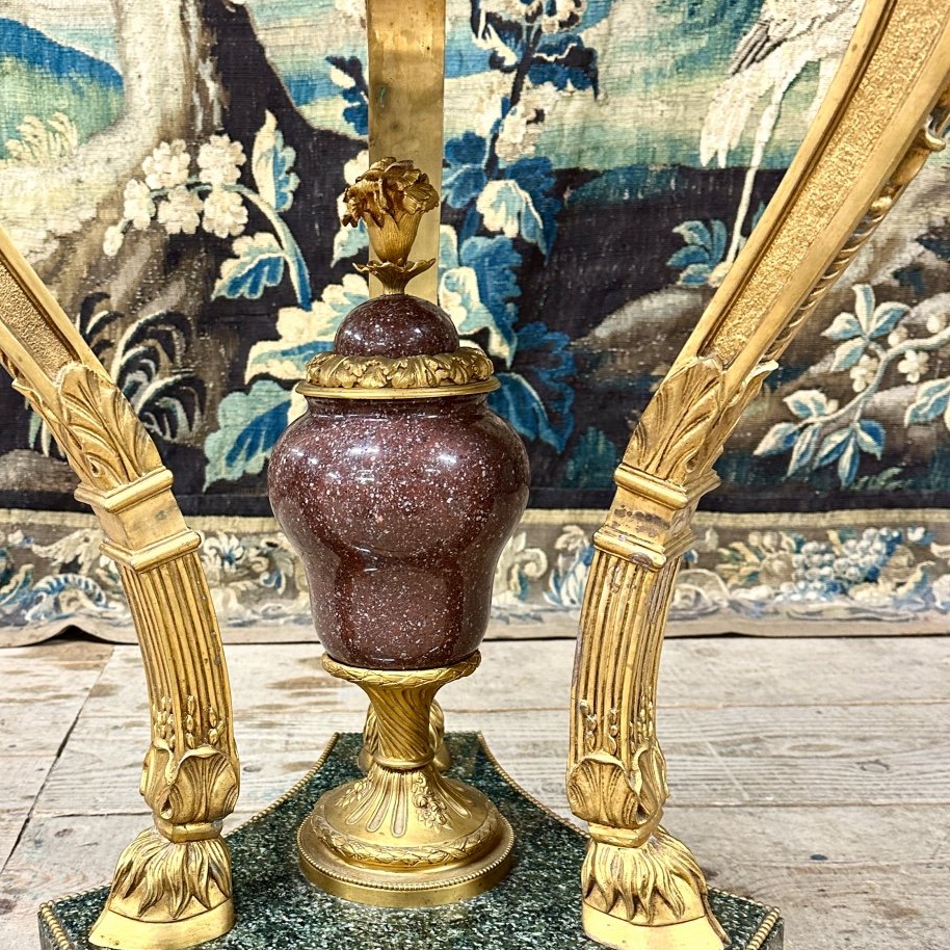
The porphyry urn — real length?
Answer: approximately 45.9cm
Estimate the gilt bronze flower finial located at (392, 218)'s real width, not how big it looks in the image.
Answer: approximately 5.9cm
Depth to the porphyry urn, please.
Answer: approximately 118.0cm
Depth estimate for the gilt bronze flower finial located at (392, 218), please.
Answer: approximately 120.3cm
